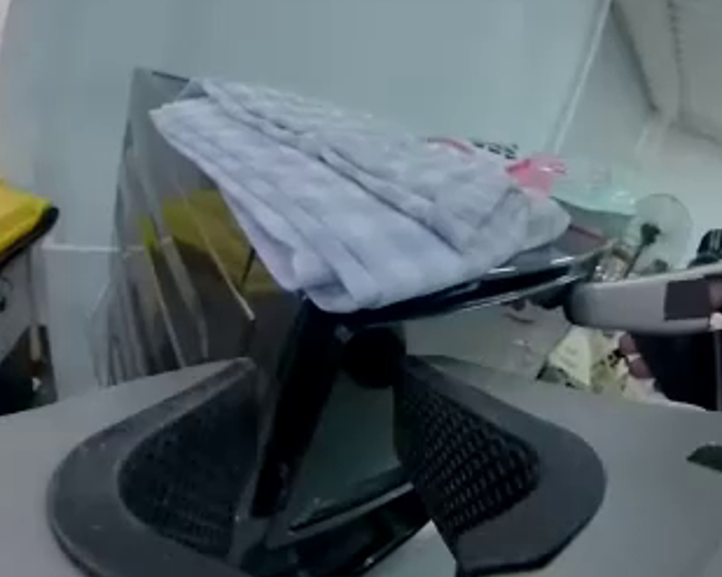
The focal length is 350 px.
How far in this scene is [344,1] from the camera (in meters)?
0.70

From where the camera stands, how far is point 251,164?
0.12 meters

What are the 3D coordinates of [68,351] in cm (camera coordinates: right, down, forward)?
(-63.4, 17.9, 65.8)

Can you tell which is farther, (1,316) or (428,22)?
(428,22)

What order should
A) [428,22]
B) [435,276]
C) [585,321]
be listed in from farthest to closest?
[428,22] > [585,321] > [435,276]

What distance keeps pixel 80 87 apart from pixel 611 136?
3.66m

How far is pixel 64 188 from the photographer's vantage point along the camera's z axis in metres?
0.60

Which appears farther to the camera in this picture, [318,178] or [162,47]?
[162,47]

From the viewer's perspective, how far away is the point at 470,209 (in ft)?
0.43

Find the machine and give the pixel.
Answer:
(279, 374)

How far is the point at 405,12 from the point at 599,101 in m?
2.21

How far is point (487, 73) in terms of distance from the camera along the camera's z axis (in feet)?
3.85

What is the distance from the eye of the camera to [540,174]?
327 millimetres

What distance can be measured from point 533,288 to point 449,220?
8.2cm

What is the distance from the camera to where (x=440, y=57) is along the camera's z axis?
98.9cm

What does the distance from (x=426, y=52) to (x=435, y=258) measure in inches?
43.87

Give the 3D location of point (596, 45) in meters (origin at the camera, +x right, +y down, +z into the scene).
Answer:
(1.436, -1.302, 1.550)

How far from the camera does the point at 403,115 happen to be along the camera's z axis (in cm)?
104.3
